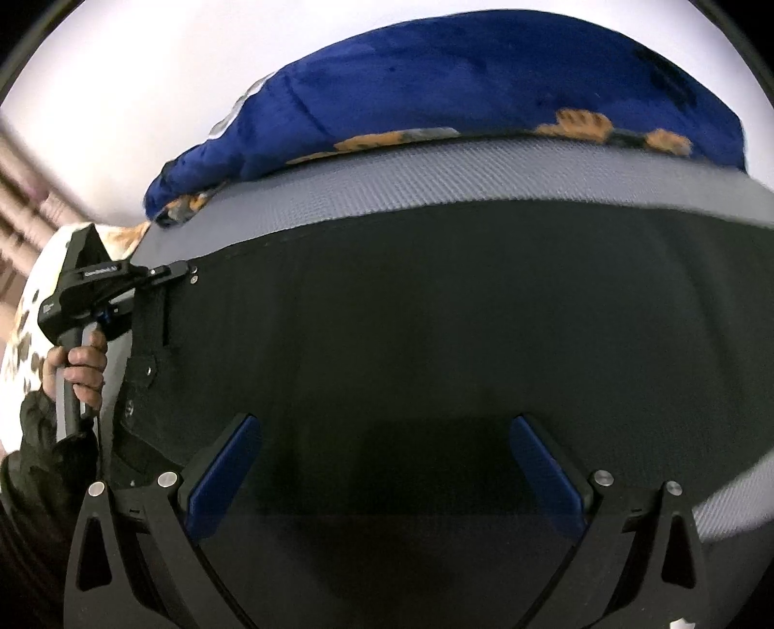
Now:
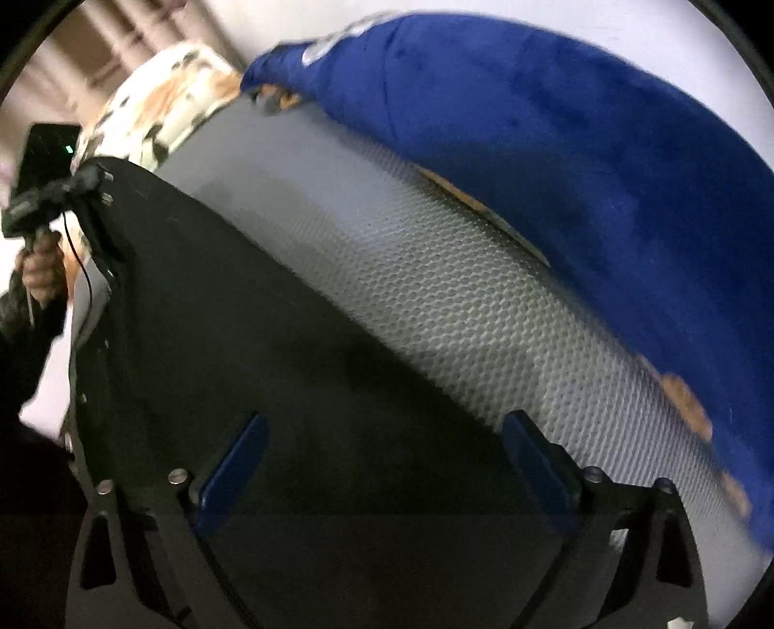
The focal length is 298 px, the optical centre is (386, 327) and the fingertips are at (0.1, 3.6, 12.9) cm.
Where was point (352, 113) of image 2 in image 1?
[281, 140]
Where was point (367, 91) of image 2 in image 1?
[287, 120]
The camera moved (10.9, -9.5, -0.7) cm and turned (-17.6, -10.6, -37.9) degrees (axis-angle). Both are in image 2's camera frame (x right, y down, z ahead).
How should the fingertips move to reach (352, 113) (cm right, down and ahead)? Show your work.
Same point in image 1: (281, 140)
Lens distortion: too large to triangulate
Depth ≈ 17.1 cm
Right of the camera ≈ -2.4 cm
Down from the camera ≈ -15.2 cm
From the fingertips = (right, down, depth) − fingertips = (-2.4, -15.2, 17.1) − (0.1, 3.6, 12.9) = (-2.5, -18.8, 4.2) cm
Between the fingers? no
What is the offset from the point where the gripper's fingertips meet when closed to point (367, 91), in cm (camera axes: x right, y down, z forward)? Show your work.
Same point in image 1: (287, 120)
Lens distortion: too large to triangulate
Depth ≈ 14.6 cm
Right of the camera ≈ -1.2 cm
Down from the camera ≈ -15.1 cm
From the fingertips = (right, down, depth) − fingertips = (-1.2, -15.1, 14.6) − (0.1, 3.6, 12.9) = (-1.3, -18.7, 1.7) cm
Between the fingers? no
